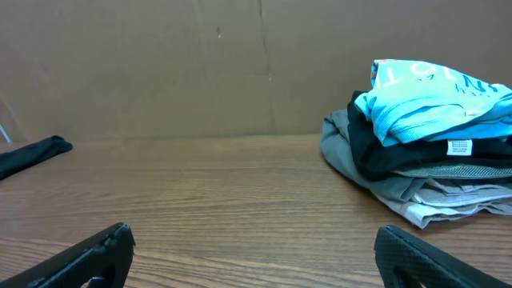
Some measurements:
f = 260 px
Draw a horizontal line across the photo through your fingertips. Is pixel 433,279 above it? no
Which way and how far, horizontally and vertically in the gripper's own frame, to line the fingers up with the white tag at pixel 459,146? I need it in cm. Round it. 24 right, 6 down
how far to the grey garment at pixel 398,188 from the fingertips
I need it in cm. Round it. 30
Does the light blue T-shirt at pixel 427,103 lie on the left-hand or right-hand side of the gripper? right
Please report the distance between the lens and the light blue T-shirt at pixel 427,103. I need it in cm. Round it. 32
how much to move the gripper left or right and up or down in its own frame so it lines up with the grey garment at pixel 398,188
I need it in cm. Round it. 18 right, 12 down
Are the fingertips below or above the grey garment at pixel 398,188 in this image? below
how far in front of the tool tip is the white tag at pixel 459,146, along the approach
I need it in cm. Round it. 20
